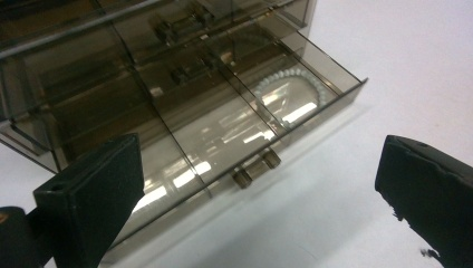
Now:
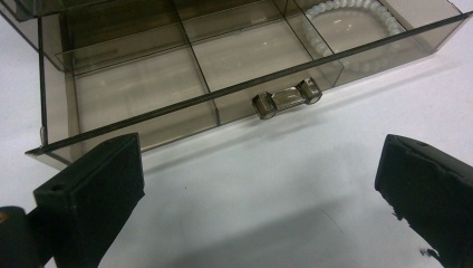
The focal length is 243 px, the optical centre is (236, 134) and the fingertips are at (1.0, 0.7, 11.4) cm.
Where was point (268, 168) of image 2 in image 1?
[255, 223]
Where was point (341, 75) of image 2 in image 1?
[292, 136]
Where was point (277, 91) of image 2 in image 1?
[248, 163]
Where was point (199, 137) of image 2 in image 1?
[199, 211]
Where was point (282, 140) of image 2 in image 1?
[260, 197]
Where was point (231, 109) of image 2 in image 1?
[219, 186]
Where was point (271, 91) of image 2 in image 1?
[245, 166]
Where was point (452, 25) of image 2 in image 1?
[357, 88]
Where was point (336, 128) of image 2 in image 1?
[297, 179]
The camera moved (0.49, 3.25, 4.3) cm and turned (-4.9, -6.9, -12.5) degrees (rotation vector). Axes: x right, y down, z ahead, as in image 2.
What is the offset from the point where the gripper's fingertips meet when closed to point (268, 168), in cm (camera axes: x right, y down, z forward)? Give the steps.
In image 1: (255, 223)
Lens distortion: small
Corrected for the turn = (255, 223) rotated by (4.9, 6.9, 12.5) degrees = (266, 206)
Shift in y = 206 − 168 = 38 px
Pixels from centre = 206 − 134 = 72 px
Depth = (focal length × move down − pixels from centre × move ahead) ÷ shift = (243 × 3.25 − 72 × 4.3) ÷ 38 = (789.75 − 309.6) ÷ 38 = 480.15 ÷ 38 = 12.6 cm
Right of the camera = (x − centre x) × depth ÷ focal length = (268 − 236) × 12.6 ÷ 243 = 1.7 cm
Down from the camera = (y − centre y) × depth ÷ focal length = (168 − 134) × 12.6 ÷ 243 = 1.8 cm
From the fingertips = (right, down, depth) − fingertips = (1.7, 1.8, 12.6) − (1.0, 0.7, 11.4) = (0.7, 1.1, 1.2) cm
Between the fingers? maybe
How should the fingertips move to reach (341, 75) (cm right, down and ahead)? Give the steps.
In image 1: (292, 136)
Lens distortion: small
Corrected for the turn = (292, 136) rotated by (4.9, 6.9, 12.5) degrees = (324, 131)
Shift in y = 131 − 75 = 56 px
Pixels from centre = 131 − 134 = -3 px
Depth = (focal length × move down − pixels from centre × move ahead) ÷ shift = (243 × 3.25 − (-3) × 4.3) ÷ 56 = (789.75 − (-12.9)) ÷ 56 = 802.65 ÷ 56 = 14.3 cm
Right of the camera = (x − centre x) × depth ÷ focal length = (341 − 236) × 14.3 ÷ 243 = 6.2 cm
Down from the camera = (y − centre y) × depth ÷ focal length = (75 − 134) × 14.3 ÷ 243 = -3.5 cm
From the fingertips = (right, down, depth) − fingertips = (6.2, -3.5, 14.3) − (1.0, 0.7, 11.4) = (5.2, -4.2, 2.9) cm
Between the fingers? no
